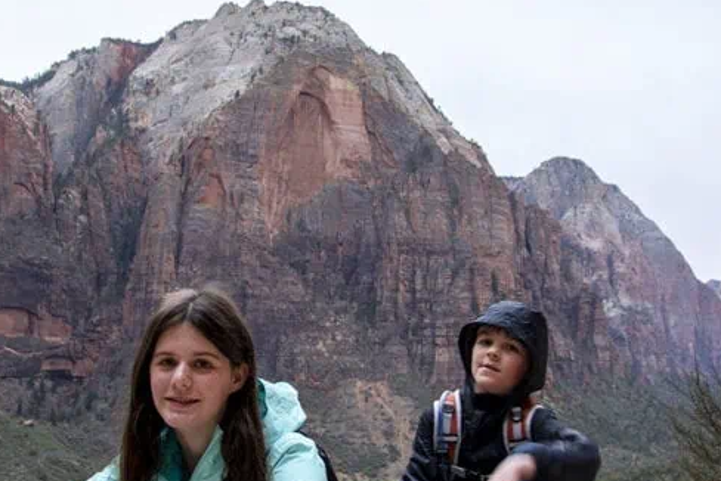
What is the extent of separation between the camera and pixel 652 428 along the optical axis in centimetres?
6623

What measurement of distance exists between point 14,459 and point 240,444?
57422 mm

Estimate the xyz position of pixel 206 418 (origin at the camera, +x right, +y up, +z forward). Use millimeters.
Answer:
(-458, -525, 2687)

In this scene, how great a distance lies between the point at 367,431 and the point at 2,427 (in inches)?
1039

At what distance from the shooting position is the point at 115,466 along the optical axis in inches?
113

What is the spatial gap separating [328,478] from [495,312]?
3.51 feet

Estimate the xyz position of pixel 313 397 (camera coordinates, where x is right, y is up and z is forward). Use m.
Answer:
(-3.90, -13.19, 76.20)

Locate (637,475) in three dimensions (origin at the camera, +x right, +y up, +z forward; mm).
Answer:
(6805, -5749, 22129)

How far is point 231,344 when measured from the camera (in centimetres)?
272

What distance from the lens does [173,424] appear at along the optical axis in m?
2.66

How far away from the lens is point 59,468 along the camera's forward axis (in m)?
57.1

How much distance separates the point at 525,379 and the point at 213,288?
133cm

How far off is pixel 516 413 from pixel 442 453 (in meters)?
0.34

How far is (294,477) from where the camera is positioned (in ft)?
8.20

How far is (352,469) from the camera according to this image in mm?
62059

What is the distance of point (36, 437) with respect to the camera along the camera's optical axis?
6407 cm

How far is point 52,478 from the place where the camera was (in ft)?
177
